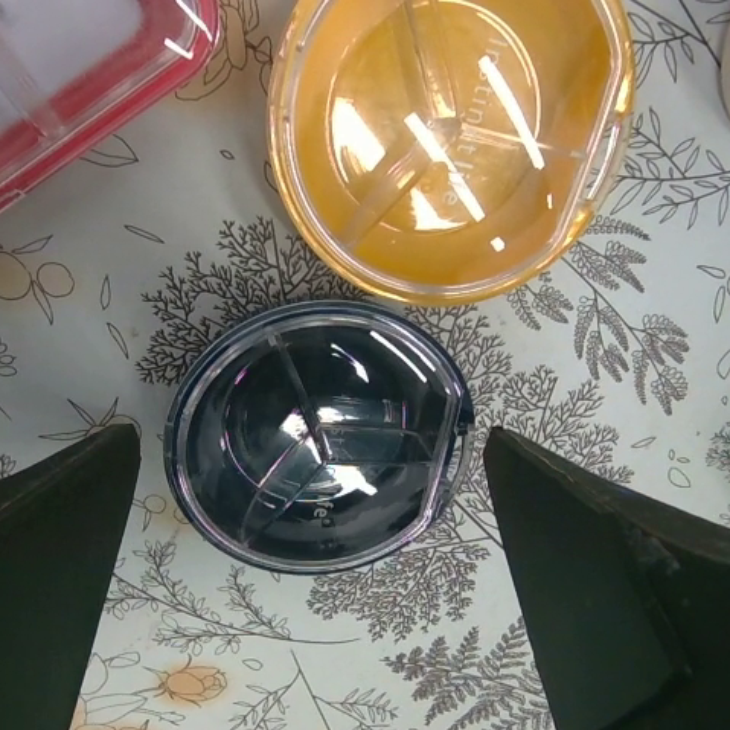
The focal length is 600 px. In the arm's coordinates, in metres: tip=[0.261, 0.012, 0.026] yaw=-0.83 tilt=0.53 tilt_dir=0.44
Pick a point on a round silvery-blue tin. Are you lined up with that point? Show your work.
Round silvery-blue tin: pixel (317, 435)
Where the gripper would land: (311, 443)
Offset right in the picture: about 0.002 m
Offset up in the picture: about 0.004 m
Picture right, in the arm's axes = (cos(yaw), sin(yaw)) = (cos(-0.83), sin(-0.83)) = (0.675, -0.738)
Picture up, in the arm's axes = (-sin(yaw), cos(yaw)) = (0.738, 0.675)
Move = offset right * picture right + offset up * picture up = 0.002 * (0.675, -0.738) + 0.004 * (0.738, 0.675) = (0.004, 0.001) m
Target = tip + move = (0.261, 0.012) + (0.004, 0.001) = (0.265, 0.013) m
Distance to move = sqrt(0.004^2 + 0.001^2) = 0.004 m
Lined up (within 0.02 m)? 0.004 < 0.02, so yes
